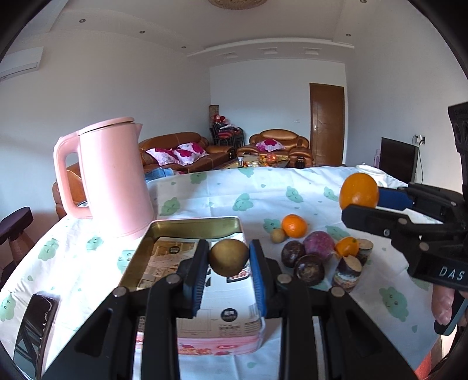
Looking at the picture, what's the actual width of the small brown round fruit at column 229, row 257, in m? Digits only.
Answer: 0.023
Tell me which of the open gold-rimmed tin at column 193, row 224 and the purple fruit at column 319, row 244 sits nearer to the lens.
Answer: purple fruit
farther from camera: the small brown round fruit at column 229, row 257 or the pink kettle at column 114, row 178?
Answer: pink kettle
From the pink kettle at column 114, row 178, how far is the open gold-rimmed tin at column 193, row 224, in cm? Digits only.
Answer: 16.2
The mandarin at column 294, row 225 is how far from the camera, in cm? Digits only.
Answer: 28.2
